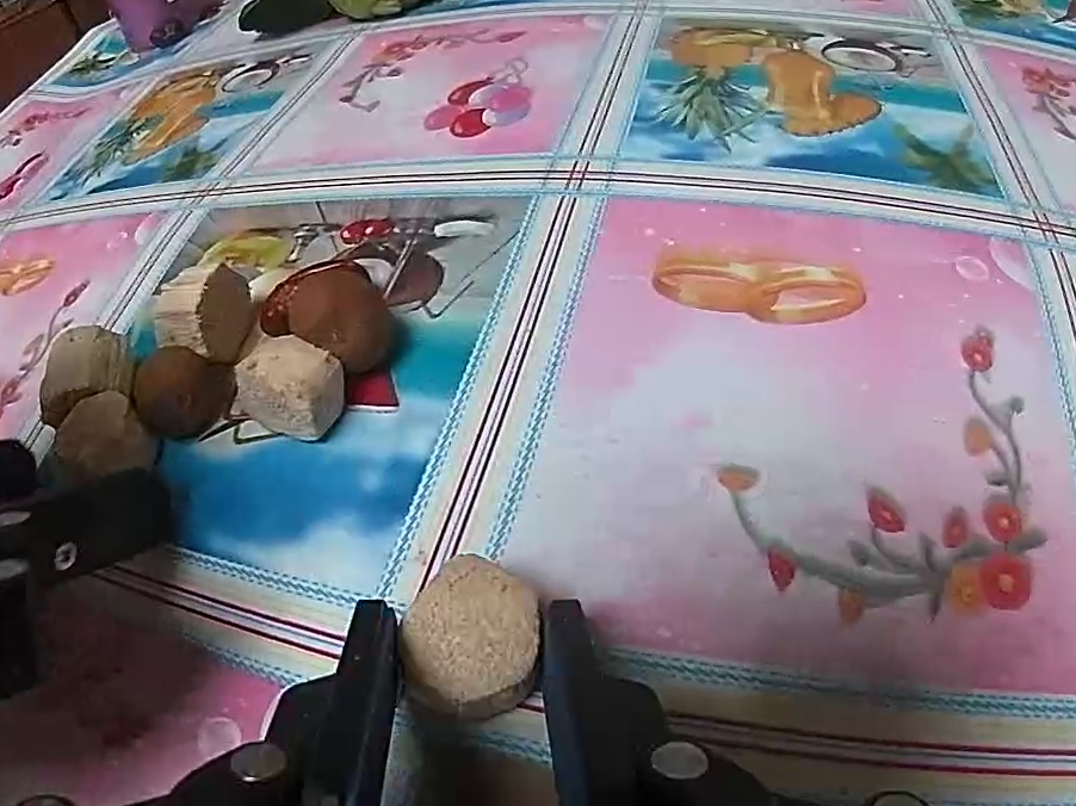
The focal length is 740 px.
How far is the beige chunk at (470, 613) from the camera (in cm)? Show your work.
Real size ≈ 2.8 cm
Edges: (467, 719), (473, 554)
Apparent size = sqrt((473 - 467)^2 + (719 - 554)^2) = 165 px
Distance = focal length * real size / apparent size = 740 * 2.8 / 165 = 12.6 cm
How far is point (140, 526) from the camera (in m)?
0.150
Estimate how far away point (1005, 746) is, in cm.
9.4
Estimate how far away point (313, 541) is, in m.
0.156
